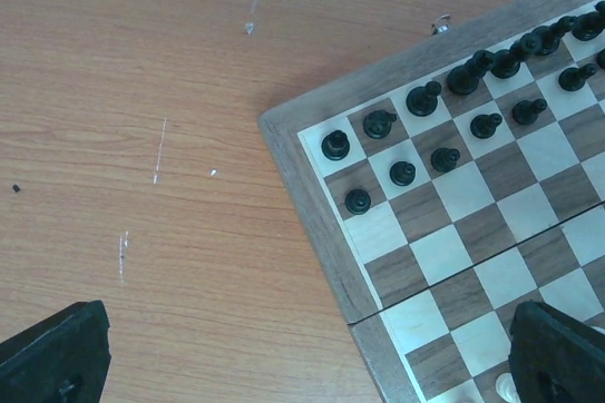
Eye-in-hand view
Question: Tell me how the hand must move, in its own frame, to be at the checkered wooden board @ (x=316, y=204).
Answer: It's 0.5 centimeters to the right, 6.1 centimeters down and 16.7 centimeters forward.

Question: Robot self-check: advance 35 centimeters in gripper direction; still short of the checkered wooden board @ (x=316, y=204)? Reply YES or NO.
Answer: NO

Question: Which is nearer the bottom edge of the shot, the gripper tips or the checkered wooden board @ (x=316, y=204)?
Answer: The gripper tips are nearer the bottom of the shot than the checkered wooden board @ (x=316, y=204).

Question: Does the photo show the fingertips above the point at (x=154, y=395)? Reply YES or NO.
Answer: YES.

